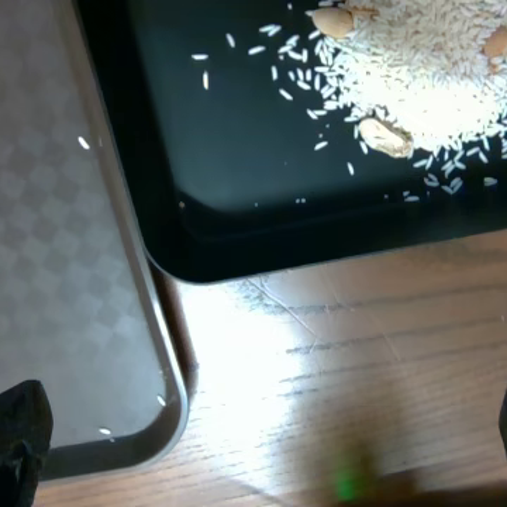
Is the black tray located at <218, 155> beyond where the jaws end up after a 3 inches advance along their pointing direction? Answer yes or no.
yes
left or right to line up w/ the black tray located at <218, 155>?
left
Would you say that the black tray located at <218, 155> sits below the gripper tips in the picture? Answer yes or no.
no
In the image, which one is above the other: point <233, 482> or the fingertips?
the fingertips
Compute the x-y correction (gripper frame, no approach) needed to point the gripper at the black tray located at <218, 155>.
0.9 inches left and 0.8 inches up
